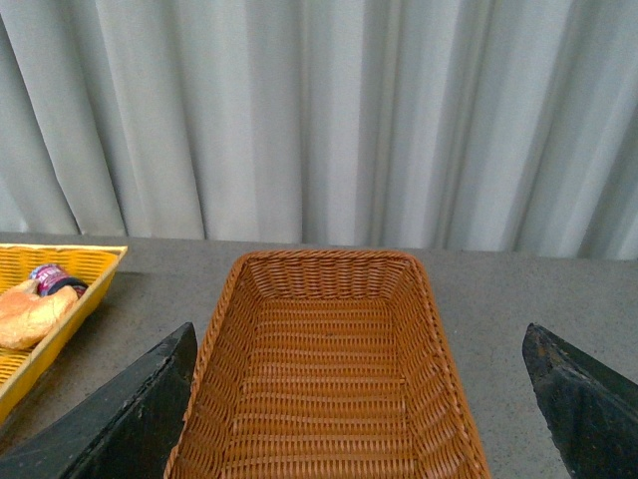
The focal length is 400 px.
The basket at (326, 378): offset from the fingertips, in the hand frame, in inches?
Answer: 0.1 inches to the left, then 10.4 inches down, then 8.6 inches forward.
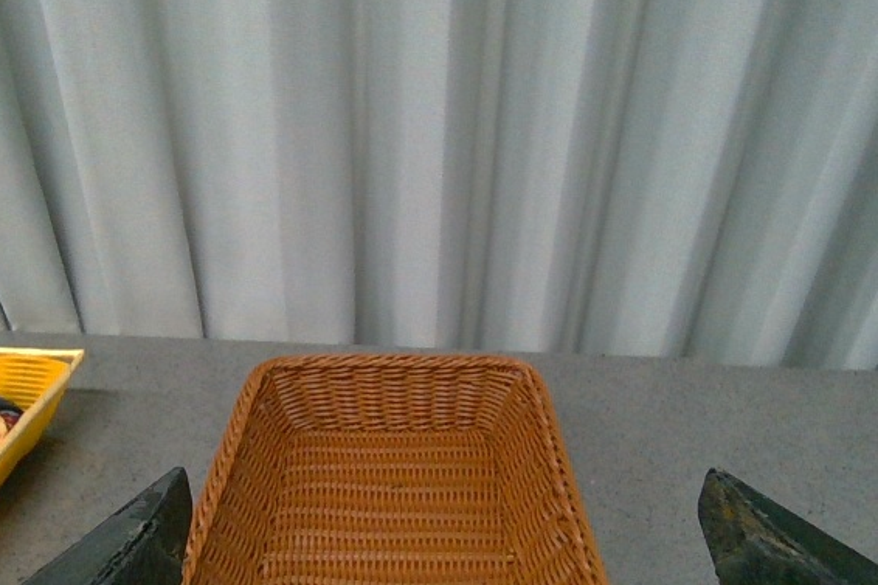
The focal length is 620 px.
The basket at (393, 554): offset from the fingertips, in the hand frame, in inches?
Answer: 0.1 inches to the left, then 10.5 inches down, then 8.6 inches forward.
